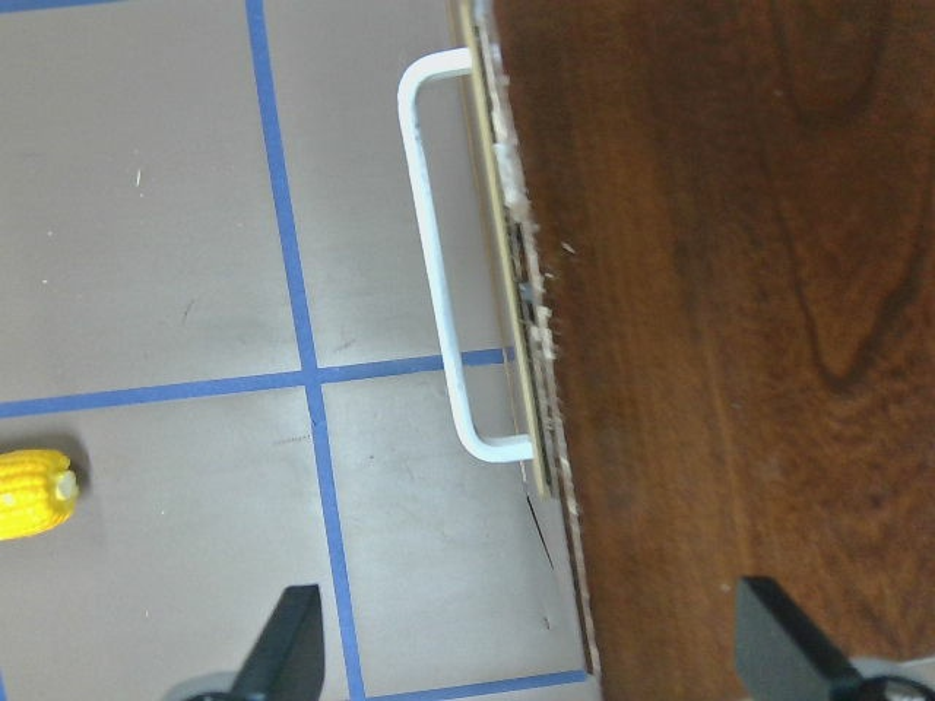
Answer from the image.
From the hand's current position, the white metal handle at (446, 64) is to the left.
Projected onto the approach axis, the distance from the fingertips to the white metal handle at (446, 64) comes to 15.5 cm.
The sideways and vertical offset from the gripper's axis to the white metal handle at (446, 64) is 2.5 cm left and 16.7 cm up.
